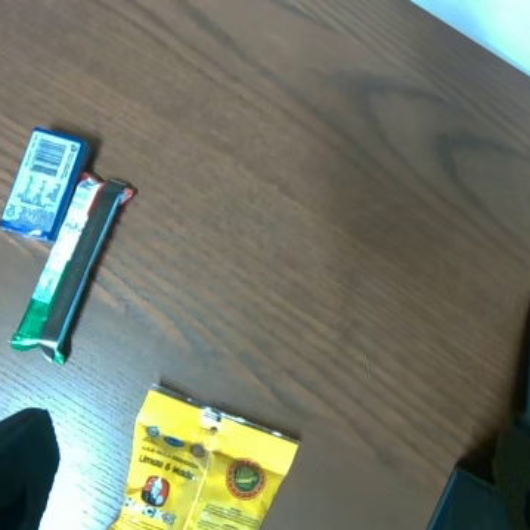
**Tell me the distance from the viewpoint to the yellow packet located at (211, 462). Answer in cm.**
33.1 centimetres

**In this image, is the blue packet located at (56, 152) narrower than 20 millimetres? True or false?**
False

